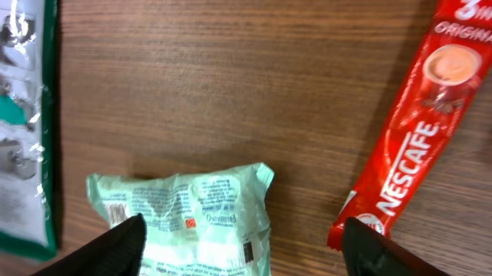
Prompt: From the camera's view, to catch the pale green packet located at (202, 208) before it topples sideways into the large green packet located at (28, 15), put the support on its right or left side?
Response: left

Prompt: If a divider were set up midway between the pale green packet located at (202, 208) and the large green packet located at (28, 15), which compartment would the large green packet located at (28, 15) end up in, from the camera's view: left or right?
Response: left

